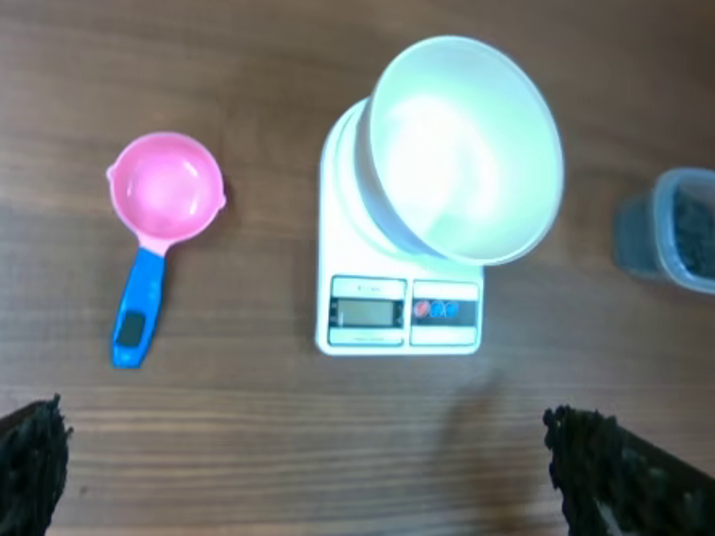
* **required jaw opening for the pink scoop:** 7.5 centimeters
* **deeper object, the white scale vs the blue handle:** the white scale
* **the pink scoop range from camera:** 38.0 centimeters
